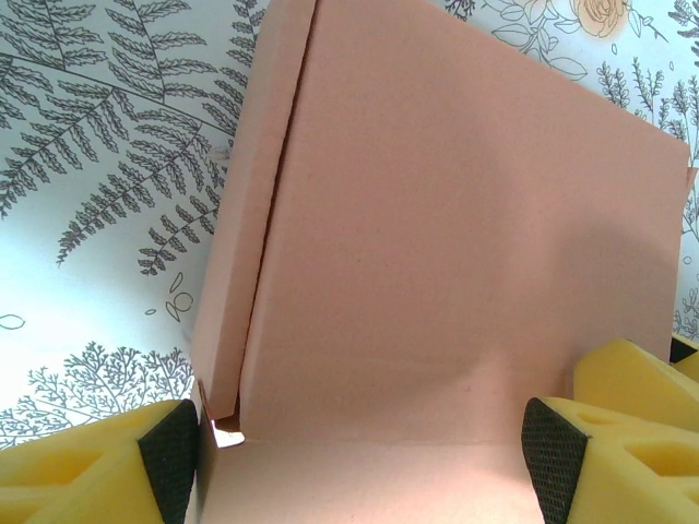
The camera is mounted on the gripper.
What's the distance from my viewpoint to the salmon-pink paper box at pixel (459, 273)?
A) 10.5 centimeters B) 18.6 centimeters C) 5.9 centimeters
A
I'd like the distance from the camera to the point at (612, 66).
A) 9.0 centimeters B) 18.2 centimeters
B
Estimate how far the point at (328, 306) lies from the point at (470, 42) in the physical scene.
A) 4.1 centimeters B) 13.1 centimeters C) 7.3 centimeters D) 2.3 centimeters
C
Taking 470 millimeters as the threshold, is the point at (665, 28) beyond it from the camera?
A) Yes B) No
B
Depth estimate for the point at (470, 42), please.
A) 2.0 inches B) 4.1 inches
B
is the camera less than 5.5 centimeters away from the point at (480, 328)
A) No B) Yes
A
